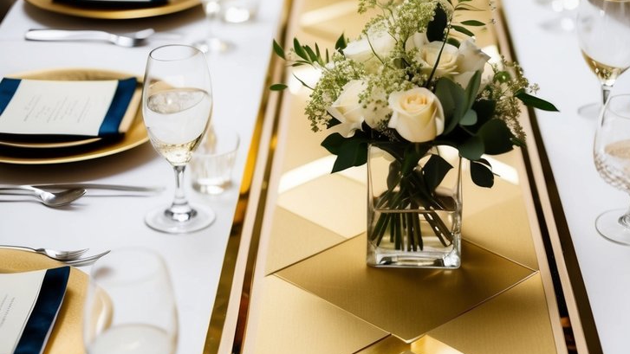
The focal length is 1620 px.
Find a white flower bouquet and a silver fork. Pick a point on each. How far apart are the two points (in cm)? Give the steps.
White flower bouquet: at (414, 101), depth ~ 176.3 cm
Silver fork: at (92, 35), depth ~ 242.8 cm
Gap across the image ~ 47.9 cm
Depth gap = 242.8 - 176.3 = 66.5 cm
Total distance = sqrt(gap across the image**2 + depth gap**2) = sqrt(47.9**2 + 66.5**2) = 82.0 cm
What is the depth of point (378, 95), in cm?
177.5
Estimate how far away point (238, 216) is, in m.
1.99
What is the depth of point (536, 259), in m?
1.91
